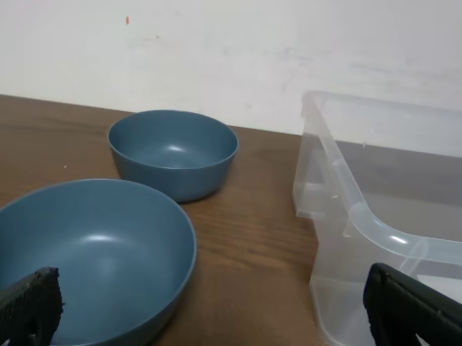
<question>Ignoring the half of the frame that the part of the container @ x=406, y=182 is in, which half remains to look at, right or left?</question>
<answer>Left.</answer>
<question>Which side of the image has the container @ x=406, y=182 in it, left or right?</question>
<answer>Right.</answer>
